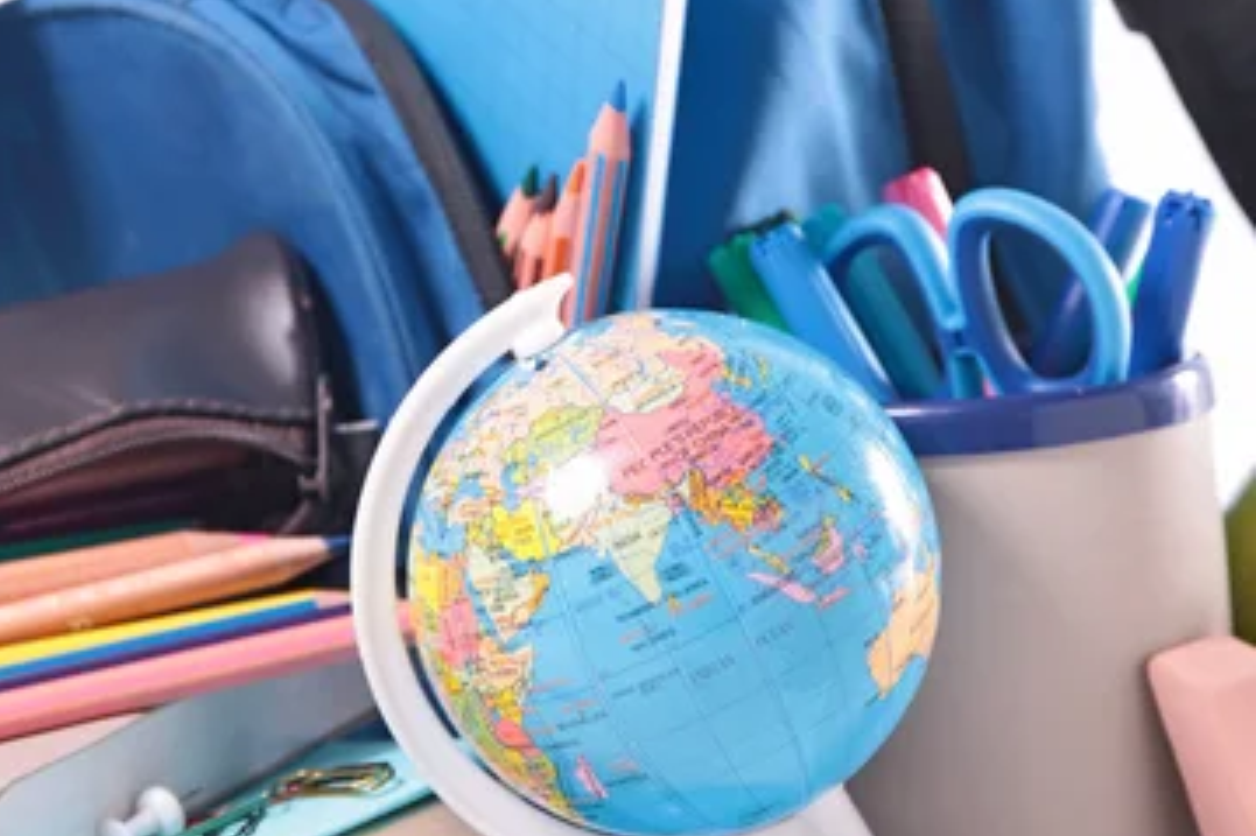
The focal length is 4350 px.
Operator: The blue pen located at [1170, 281] width, in centimeters? Tell me briefly.
Robot: Around 1.1 centimetres across.
Operator: what is distance between the blue pen located at [1170, 281] and the colored pencil located at [603, 211]
(Unit: centimeters) Tell me briefly.
Robot: Somewhere around 13.6 centimetres.
Operator: How far away from the viewer does the blue pen located at [1170, 281] sit, in centimeters? Tell me briefly.
Robot: Roughly 90.0 centimetres from the viewpoint.
